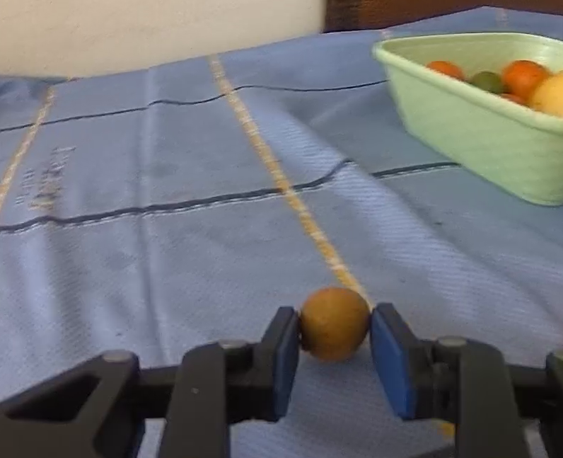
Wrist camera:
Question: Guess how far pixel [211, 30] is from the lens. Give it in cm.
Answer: 48.7 cm

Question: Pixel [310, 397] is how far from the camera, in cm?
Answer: 16.2 cm

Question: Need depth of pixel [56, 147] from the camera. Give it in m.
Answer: 0.337 m

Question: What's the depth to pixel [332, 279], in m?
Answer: 0.212 m

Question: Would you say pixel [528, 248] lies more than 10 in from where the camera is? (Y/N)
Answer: N

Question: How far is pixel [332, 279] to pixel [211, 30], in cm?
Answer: 35.9 cm

